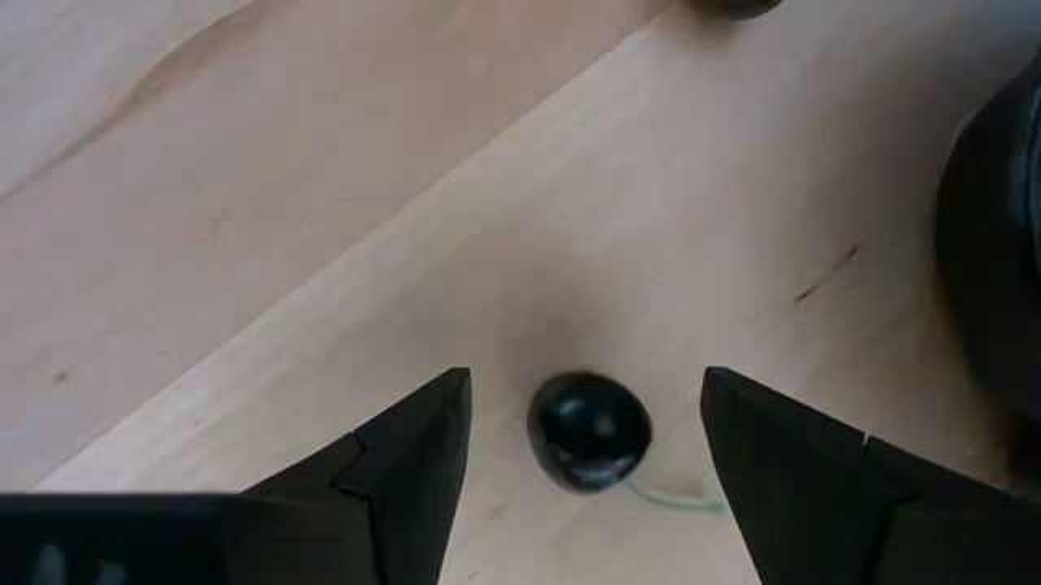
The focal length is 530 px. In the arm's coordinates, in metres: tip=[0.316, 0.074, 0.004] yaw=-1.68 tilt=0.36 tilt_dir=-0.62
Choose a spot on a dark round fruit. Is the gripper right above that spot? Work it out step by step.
Dark round fruit: pixel (589, 431)
Going straight down, the gripper lands at: (573, 389)
Offset right in the image ~ 0.002 m
Offset up in the image ~ -0.008 m
Image right, in the arm's axes = (cos(yaw), sin(yaw)) = (cos(-1.68), sin(-1.68)) = (-0.109, -0.994)
Image up, in the arm's axes = (-sin(yaw), cos(yaw)) = (0.994, -0.109)
Move = offset right * image right + offset up * image up = 0.002 * (-0.109, -0.994) + (-0.008) * (0.994, -0.109) = (-0.008, -0.001) m
Goal = tip + move = (0.316, 0.074) + (-0.008, -0.001) = (0.308, 0.073) m
Length of the move = sqrt((-0.008)**2 + (-0.001)**2) = 0.008 m
Lined up (within 0.02 m)? 0.008 < 0.02, so yes
